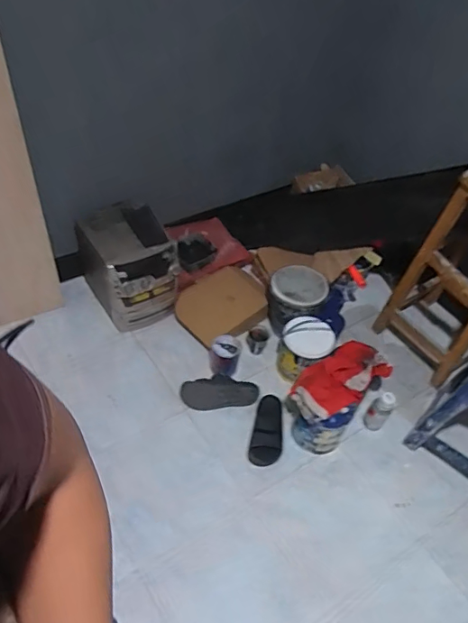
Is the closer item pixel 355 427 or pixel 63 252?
pixel 355 427

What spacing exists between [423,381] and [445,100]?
3.641ft

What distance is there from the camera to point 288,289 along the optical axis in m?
2.022

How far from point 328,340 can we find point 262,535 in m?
0.739

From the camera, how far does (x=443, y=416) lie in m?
1.635

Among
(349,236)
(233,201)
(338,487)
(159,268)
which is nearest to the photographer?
(338,487)

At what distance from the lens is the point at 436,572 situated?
1529 mm

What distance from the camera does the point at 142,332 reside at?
2.041 m

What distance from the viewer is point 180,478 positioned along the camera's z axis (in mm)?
1655

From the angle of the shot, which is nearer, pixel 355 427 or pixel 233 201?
pixel 355 427

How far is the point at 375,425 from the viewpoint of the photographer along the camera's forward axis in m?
1.825

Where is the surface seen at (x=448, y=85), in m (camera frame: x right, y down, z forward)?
(0.823, -0.862, 2.030)

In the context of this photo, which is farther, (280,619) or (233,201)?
(233,201)

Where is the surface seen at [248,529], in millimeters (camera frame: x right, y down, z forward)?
(46, 703, 1563)

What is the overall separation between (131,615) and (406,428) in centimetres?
113.6

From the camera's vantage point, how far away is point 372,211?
213.7 centimetres

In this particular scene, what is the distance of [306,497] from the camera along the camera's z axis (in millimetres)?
1648

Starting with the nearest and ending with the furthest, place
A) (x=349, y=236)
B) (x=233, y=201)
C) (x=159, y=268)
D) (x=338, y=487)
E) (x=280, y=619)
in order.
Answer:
1. (x=280, y=619)
2. (x=338, y=487)
3. (x=159, y=268)
4. (x=349, y=236)
5. (x=233, y=201)

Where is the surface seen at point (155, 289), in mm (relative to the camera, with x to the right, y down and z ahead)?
(-307, -81, 1977)

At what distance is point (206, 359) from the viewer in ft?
6.473

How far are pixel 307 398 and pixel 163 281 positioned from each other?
73.1cm

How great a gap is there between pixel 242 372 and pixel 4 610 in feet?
5.319

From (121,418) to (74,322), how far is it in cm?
49.5
